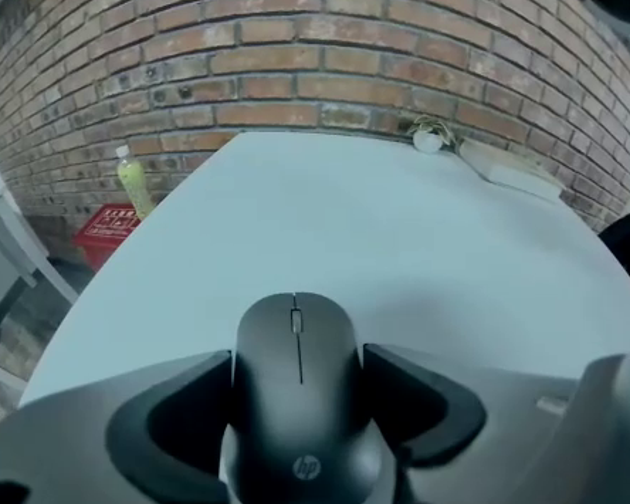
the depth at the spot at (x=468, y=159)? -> 39.9 cm
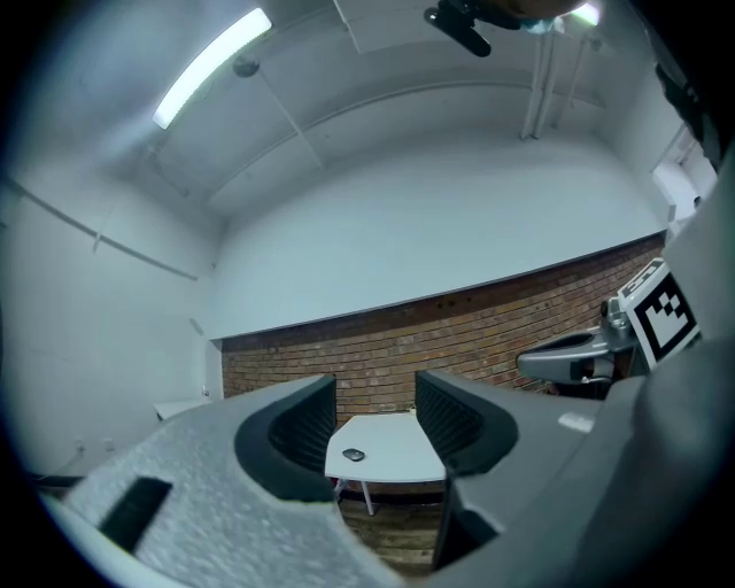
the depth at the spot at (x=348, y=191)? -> 140.4 cm
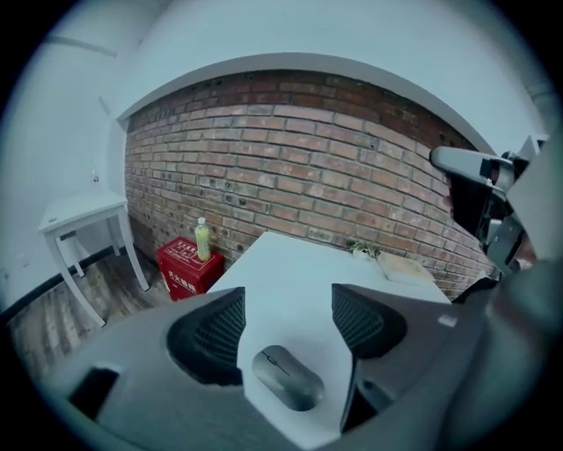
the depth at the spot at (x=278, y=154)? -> 48.7 cm
